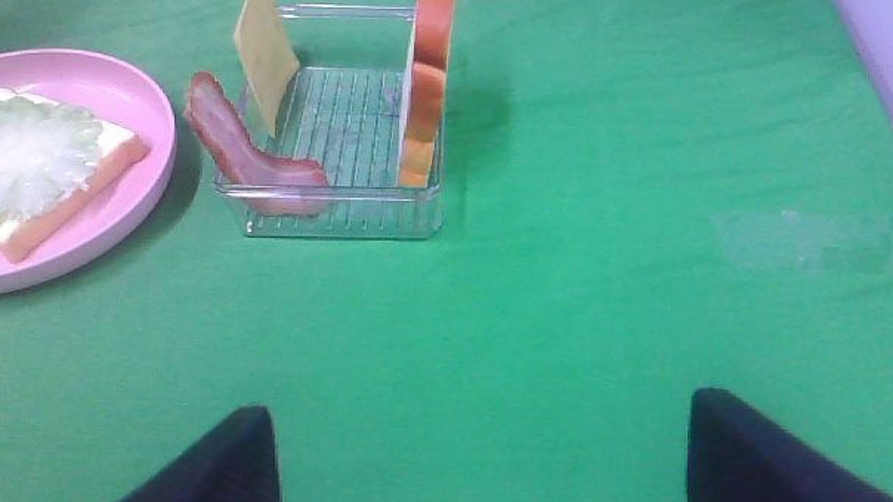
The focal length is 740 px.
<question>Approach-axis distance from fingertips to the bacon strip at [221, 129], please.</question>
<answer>0.333 meters</answer>
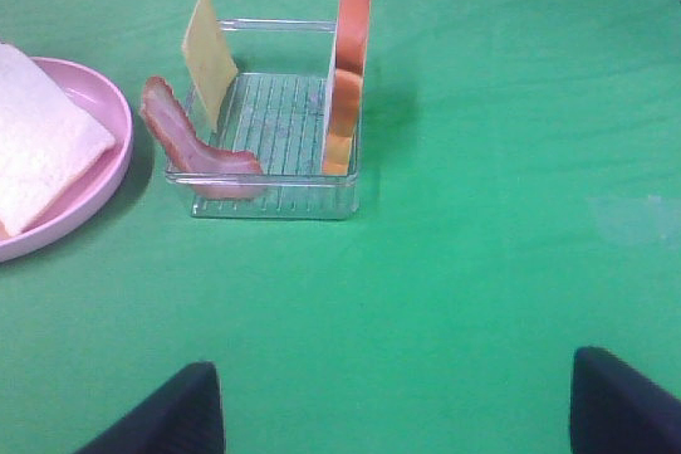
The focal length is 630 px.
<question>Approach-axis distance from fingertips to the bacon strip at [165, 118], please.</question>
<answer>0.329 meters</answer>
